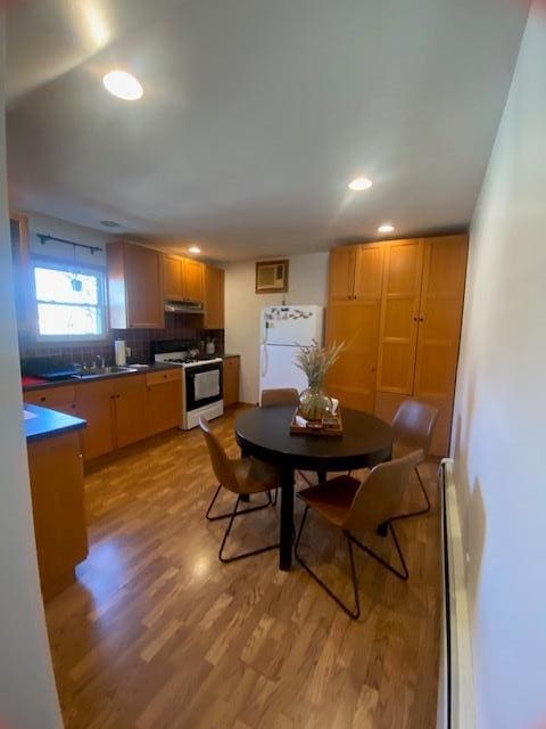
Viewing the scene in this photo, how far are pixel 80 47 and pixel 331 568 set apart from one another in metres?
2.66

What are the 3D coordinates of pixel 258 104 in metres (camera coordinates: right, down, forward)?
(-0.07, -1.20, 1.40)

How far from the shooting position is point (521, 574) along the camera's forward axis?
2.25 feet

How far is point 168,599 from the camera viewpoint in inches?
60.9

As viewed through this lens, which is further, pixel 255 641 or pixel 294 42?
pixel 255 641

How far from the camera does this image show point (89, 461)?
2977mm

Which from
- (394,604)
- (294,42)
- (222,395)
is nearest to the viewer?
(294,42)

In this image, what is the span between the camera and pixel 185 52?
114 cm

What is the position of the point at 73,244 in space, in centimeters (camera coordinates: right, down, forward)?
(-211, -127, 320)

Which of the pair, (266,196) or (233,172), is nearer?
(233,172)

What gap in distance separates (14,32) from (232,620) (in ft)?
8.18

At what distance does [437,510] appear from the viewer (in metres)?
2.32

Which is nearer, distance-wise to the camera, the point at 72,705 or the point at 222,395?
the point at 72,705

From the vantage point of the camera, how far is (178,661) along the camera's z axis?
127cm

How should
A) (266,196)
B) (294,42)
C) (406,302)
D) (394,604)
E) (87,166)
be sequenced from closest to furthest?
(294,42), (394,604), (87,166), (266,196), (406,302)

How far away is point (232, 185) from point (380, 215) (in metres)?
1.40

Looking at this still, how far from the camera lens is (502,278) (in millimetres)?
1283

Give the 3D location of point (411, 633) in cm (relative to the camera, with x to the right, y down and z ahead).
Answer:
(64, 124, 139)

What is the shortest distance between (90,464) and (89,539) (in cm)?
116

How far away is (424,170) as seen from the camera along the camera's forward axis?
1.95 m

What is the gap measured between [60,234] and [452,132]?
11.3 ft

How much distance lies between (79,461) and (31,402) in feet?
4.03

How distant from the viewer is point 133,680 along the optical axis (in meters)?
1.20
